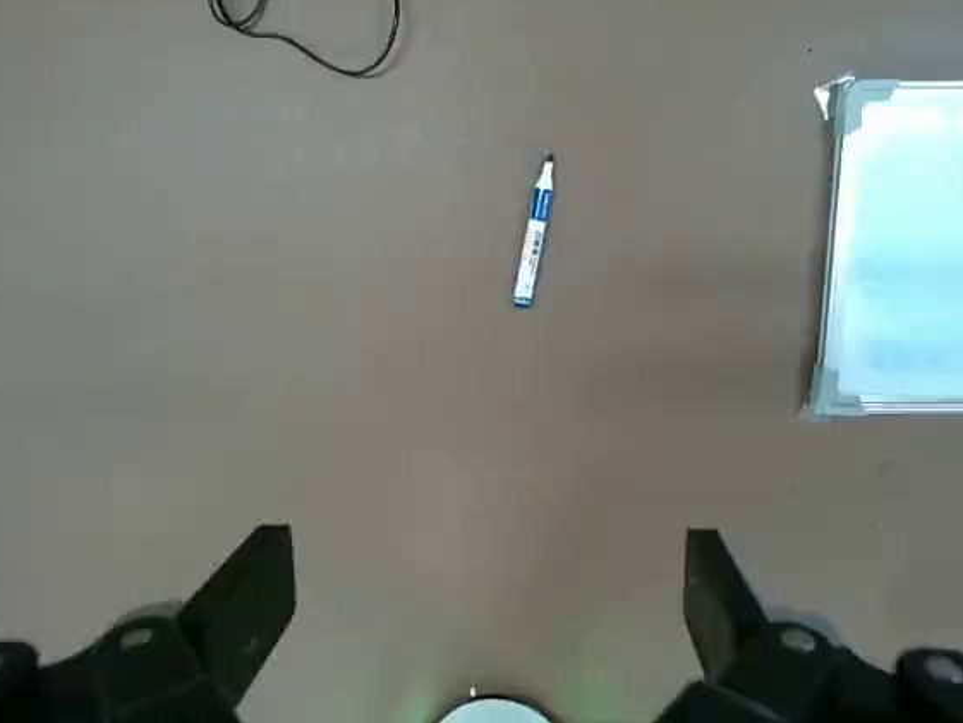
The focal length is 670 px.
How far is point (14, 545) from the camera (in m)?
0.669
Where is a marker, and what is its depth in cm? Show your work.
Position in the image: (536, 230)
Endpoints: (520, 308), (551, 154)
Span in the image = √((551 - 520)² + (308 - 154)²) = 157 px
True span ≈ 13.8 cm
Depth = focal length × true span / span in the image = 670 × 13.8 / 157 = 58.9 cm
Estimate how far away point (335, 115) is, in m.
0.583
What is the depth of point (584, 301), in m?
0.611
